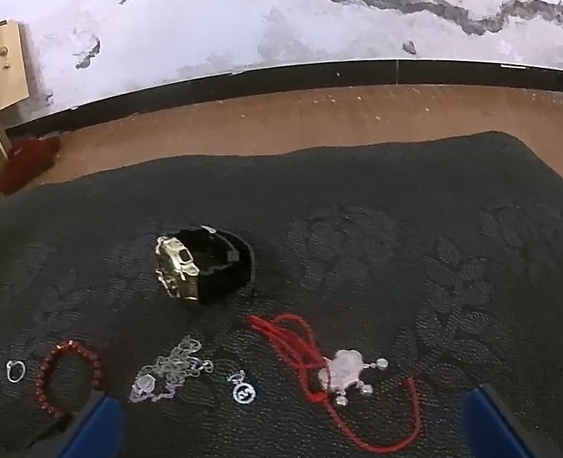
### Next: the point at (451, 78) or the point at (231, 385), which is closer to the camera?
The point at (231, 385), by the look of it.

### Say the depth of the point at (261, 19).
The depth is 1.37 m.

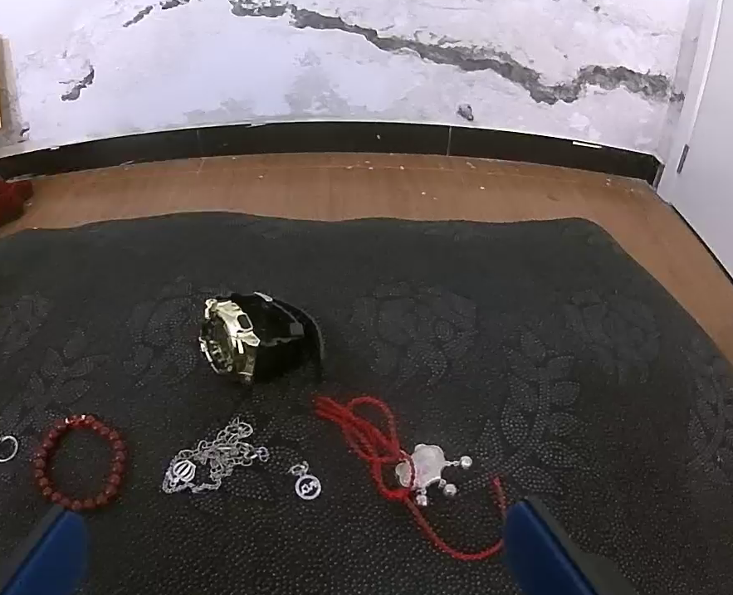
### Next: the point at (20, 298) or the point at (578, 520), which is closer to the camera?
The point at (578, 520), by the look of it.

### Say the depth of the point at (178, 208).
The depth is 1.33 m.

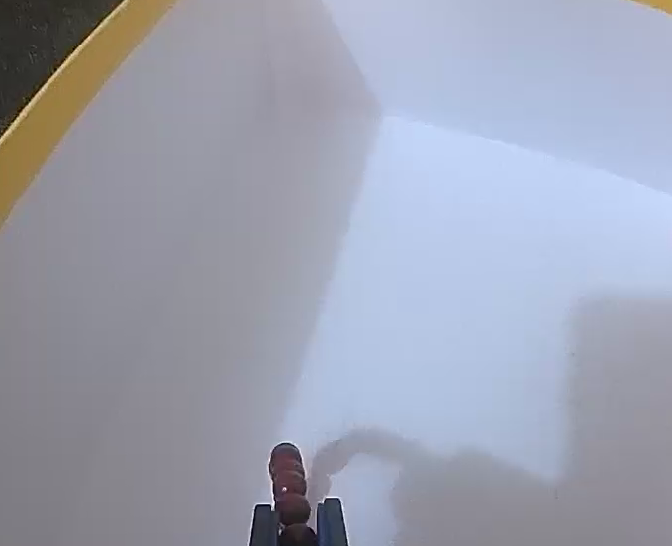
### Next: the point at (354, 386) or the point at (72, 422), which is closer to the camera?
The point at (72, 422), by the look of it.

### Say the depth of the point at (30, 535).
The depth is 0.14 m.

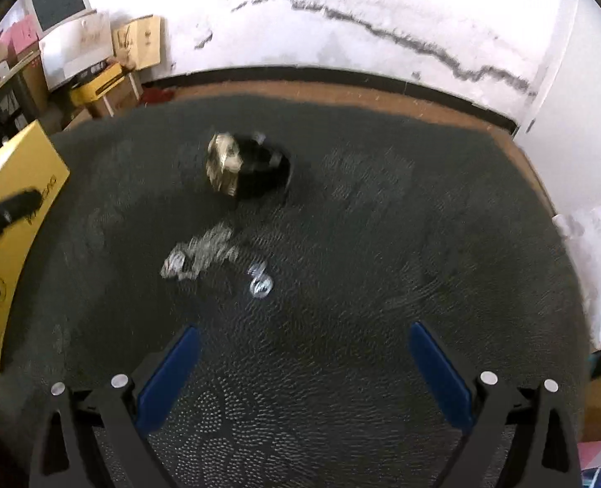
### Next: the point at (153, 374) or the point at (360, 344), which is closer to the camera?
The point at (153, 374), by the look of it.

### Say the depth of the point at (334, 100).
The depth is 1.15 m.

